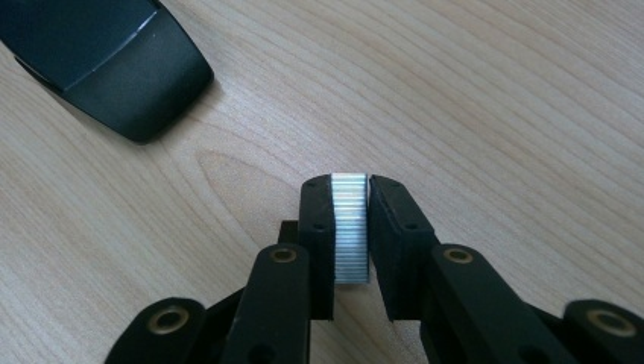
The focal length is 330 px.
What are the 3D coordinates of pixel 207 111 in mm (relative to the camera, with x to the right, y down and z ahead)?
(-44, -27, 127)

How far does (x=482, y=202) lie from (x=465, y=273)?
0.211 feet

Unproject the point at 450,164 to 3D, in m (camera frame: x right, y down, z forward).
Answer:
(0.048, -0.006, 0.122)

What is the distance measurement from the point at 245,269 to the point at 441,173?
0.078 m

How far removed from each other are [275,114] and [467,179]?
0.076m

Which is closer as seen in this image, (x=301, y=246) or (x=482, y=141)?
(x=301, y=246)

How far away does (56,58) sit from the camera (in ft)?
0.373

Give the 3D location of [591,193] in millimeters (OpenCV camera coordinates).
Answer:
(99, 4, 120)

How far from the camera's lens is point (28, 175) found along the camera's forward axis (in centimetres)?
12.1

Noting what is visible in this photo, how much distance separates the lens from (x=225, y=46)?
134 mm

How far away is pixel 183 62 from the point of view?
0.118 m

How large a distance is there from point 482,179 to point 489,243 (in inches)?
0.91

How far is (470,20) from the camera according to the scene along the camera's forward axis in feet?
0.450

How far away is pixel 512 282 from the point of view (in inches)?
4.43

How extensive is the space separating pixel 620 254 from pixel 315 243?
11.4 centimetres

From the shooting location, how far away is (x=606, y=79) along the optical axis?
131mm

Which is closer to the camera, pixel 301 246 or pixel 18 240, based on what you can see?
pixel 301 246

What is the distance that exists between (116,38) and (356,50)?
89 mm

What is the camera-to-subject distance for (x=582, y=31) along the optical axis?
0.136 meters

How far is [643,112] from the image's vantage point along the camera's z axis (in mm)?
128
